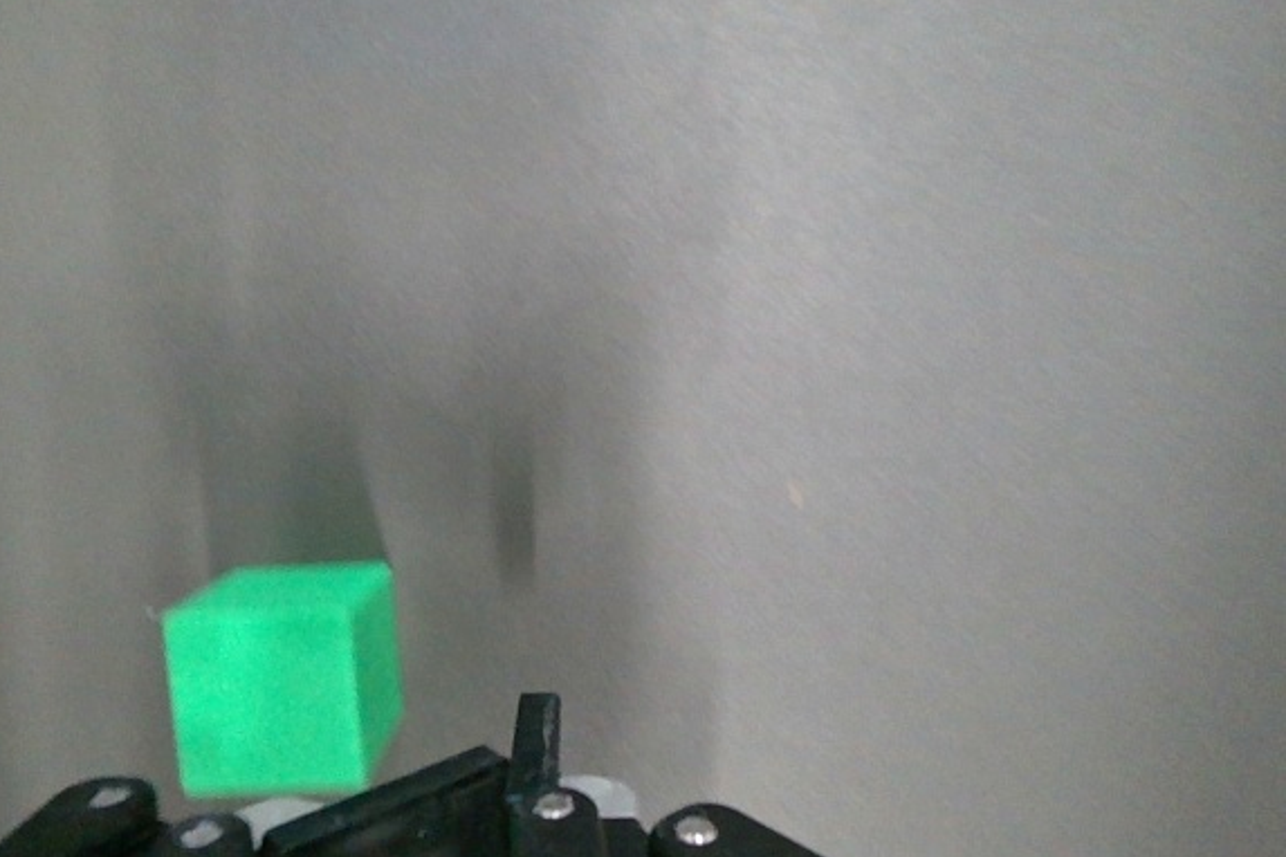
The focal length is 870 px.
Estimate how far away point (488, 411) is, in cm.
18.9
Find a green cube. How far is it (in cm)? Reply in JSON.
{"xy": [286, 685], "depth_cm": 15.5}
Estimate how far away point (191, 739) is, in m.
0.156
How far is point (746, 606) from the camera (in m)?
0.193
